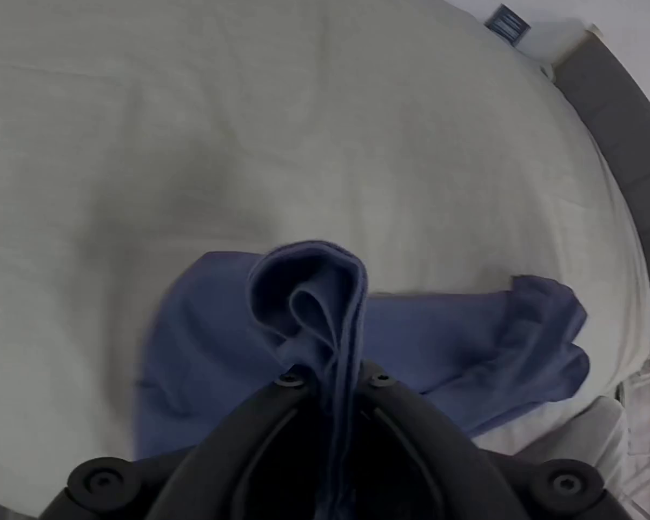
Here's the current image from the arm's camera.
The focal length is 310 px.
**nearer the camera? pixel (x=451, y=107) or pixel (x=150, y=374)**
pixel (x=150, y=374)

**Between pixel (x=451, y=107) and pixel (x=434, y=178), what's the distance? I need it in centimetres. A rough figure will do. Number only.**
17

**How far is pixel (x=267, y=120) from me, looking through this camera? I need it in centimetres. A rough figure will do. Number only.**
27

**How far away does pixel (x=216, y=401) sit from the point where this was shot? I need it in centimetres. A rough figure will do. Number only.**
18

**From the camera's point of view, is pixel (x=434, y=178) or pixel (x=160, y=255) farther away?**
pixel (x=434, y=178)

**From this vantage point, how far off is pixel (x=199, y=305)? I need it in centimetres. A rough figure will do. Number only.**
20

